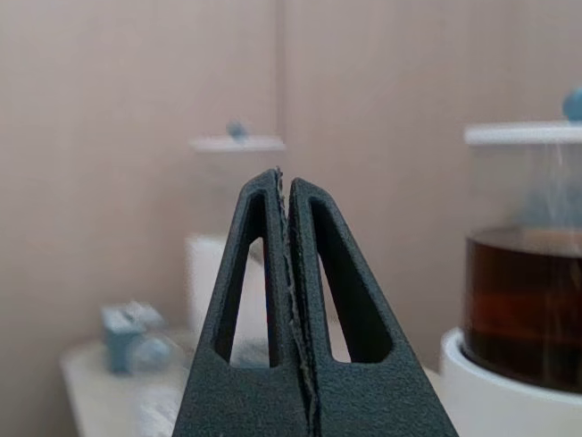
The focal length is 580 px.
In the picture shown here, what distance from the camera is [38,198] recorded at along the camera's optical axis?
1.32m

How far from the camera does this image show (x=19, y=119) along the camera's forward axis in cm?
127.8

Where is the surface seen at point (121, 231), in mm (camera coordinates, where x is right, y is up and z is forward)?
(-421, -31, 1416)

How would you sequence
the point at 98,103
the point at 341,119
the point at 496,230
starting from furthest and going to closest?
1. the point at 341,119
2. the point at 98,103
3. the point at 496,230

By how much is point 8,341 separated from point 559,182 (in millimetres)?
1260

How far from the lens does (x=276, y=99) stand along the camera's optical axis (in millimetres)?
1556

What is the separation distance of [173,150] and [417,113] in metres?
0.75

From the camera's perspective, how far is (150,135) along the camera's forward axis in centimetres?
141.9

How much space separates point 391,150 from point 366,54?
0.935ft

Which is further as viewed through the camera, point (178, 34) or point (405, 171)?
point (405, 171)

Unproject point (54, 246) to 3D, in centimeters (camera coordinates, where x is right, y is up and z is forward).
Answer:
(-56.7, -6.4, 134.7)

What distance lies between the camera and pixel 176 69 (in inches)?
56.26

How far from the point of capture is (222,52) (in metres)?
1.48

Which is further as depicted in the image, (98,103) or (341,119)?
(341,119)

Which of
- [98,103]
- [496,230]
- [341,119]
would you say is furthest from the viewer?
[341,119]

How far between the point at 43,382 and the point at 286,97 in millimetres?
964

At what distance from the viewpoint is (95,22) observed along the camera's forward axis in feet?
4.37

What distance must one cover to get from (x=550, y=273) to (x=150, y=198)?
3.608 ft

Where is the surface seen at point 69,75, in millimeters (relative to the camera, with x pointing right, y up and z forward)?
(-522, 340, 1317)

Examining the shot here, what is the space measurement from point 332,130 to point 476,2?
60.6 centimetres

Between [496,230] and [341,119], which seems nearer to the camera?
[496,230]

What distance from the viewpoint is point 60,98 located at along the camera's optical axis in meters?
1.31

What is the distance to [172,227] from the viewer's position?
147.6 centimetres
